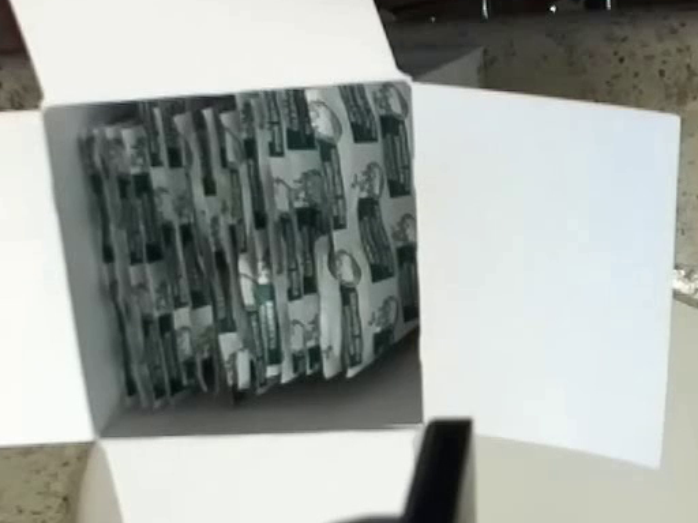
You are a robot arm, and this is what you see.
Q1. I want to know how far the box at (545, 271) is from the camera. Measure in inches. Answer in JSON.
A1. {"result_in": 10}

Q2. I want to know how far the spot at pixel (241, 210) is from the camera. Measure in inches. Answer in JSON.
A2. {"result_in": 12}

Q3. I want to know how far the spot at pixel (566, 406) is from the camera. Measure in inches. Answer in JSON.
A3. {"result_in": 10}

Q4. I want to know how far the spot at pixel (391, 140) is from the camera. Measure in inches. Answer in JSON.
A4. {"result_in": 13}

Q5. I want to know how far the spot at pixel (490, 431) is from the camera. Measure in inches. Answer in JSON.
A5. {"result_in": 11}

